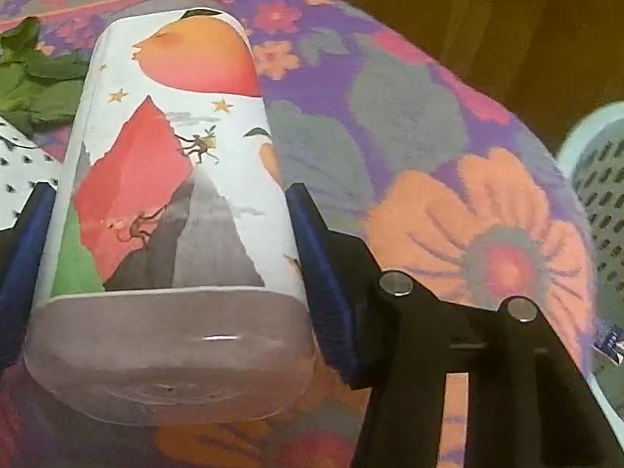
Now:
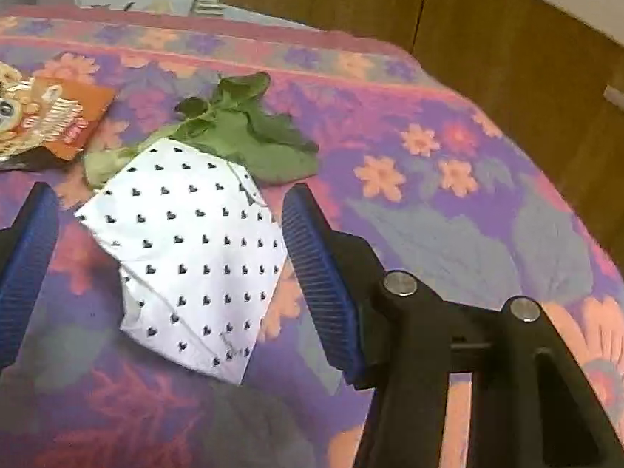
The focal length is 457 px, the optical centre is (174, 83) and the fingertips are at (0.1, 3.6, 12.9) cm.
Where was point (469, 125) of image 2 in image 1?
[289, 1]
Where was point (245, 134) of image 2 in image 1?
[25, 83]
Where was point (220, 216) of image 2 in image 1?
out of view
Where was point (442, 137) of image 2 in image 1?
[255, 21]
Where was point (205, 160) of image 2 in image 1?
out of view
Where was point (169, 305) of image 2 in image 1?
out of view
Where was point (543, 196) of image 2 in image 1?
[390, 53]
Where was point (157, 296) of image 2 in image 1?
out of view
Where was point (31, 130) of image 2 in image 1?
out of view
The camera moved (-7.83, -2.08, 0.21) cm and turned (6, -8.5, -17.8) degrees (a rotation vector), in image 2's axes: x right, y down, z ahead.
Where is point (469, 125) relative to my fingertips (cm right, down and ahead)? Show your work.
In image 1: (289, 1)
Lens distortion: too large to triangulate
Depth by eye ≈ 25.4 cm
Right of the camera ≈ 19.4 cm
Down from the camera ≈ 2.7 cm
From the fingertips = (right, down, depth) − fingertips = (19.4, 2.7, 25.4) − (0.1, 3.6, 12.9) = (19.3, -0.9, 12.5) cm
Between the fingers? no
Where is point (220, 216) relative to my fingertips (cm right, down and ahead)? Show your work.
In image 1: out of view, so can't triangulate
Depth by eye ≈ 16.4 cm
Right of the camera = (x − centre x) × depth ÷ focal length = (220 − 174) × 16.4 ÷ 457 = 1.7 cm
Down from the camera = (y − centre y) × depth ÷ focal length = (216 − 83) × 16.4 ÷ 457 = 4.8 cm
From the fingertips = (right, down, depth) − fingertips = (1.7, 4.8, 16.4) − (0.1, 3.6, 12.9) = (1.6, 1.2, 3.5) cm
Between the fingers? no
